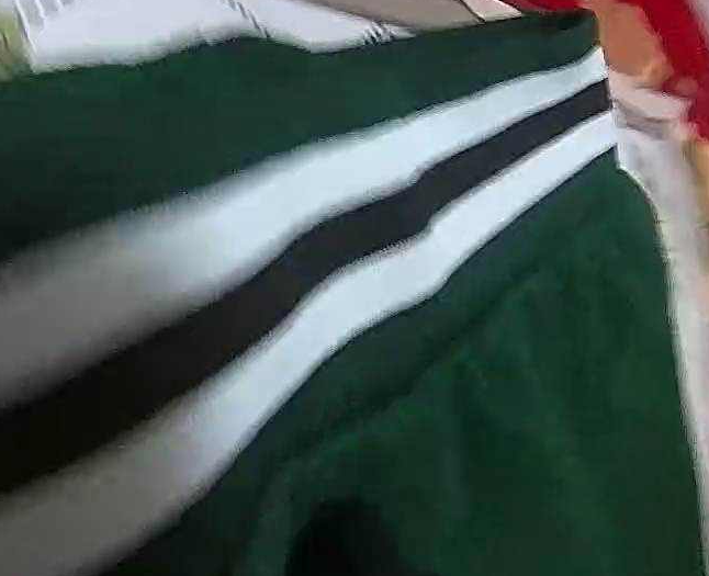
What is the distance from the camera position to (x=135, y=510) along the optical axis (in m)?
0.067

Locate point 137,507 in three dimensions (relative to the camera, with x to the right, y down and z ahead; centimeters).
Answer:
(-2.3, 2.4, 6.7)

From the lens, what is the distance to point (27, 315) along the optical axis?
6.2 cm

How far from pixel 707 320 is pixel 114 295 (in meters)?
0.647

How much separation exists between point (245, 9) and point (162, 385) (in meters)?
0.135

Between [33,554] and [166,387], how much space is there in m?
0.024

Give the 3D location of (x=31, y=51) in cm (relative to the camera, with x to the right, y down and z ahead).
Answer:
(-6.4, -5.0, 12.0)

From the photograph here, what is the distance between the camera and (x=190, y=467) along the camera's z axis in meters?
0.071

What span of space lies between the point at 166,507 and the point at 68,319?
24 millimetres

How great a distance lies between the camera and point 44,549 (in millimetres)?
63

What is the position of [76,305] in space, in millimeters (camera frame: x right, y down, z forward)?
(-28, 2, 64)

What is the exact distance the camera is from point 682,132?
0.677 m

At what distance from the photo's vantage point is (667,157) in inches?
22.90

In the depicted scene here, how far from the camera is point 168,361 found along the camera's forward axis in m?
0.070

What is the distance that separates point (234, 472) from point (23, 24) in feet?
0.341

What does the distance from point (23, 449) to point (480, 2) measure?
0.301 meters

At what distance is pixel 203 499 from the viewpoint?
7.2 cm

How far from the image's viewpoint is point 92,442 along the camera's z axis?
6.4 cm
